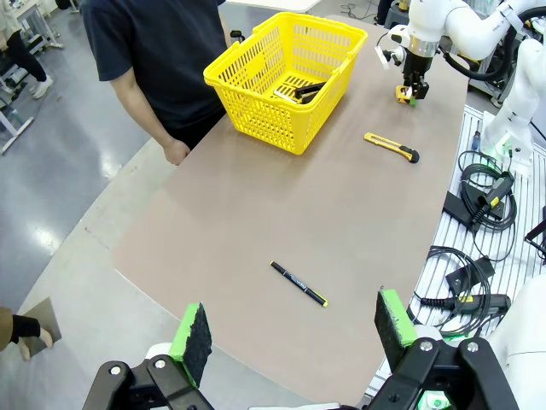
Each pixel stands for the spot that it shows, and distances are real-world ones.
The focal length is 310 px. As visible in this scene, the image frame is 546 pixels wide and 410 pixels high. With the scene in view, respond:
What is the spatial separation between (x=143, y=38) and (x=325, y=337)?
799 mm

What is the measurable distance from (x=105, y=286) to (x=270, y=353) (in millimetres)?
1339

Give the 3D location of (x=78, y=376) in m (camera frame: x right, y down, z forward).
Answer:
(-1.016, 0.883, 1.233)

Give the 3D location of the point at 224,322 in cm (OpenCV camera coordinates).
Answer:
(-8.7, 21.0, 54.2)

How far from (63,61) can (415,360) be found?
164.05 inches

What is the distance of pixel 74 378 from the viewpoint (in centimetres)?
122.5

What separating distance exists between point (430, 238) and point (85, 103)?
285.0cm

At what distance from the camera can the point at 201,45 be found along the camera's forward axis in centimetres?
78.1

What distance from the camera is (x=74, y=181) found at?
189.2cm

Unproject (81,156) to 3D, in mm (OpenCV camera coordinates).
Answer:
(-1431, -390, 2002)

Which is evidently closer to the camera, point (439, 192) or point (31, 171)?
point (439, 192)

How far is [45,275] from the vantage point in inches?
60.48

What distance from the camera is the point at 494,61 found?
186.3cm

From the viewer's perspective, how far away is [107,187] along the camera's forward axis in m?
1.823

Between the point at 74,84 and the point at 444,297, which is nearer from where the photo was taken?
the point at 444,297

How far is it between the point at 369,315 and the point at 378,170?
33.0 cm

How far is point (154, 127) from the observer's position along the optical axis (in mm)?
860

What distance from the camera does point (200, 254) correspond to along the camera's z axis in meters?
0.612

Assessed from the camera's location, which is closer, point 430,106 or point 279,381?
point 279,381

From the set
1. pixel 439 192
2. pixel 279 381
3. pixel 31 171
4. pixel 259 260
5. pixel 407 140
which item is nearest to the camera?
pixel 279 381

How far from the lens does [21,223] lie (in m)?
1.756

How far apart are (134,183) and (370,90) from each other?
153.4 centimetres

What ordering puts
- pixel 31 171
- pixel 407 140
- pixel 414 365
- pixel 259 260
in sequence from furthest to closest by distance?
pixel 31 171 → pixel 407 140 → pixel 259 260 → pixel 414 365
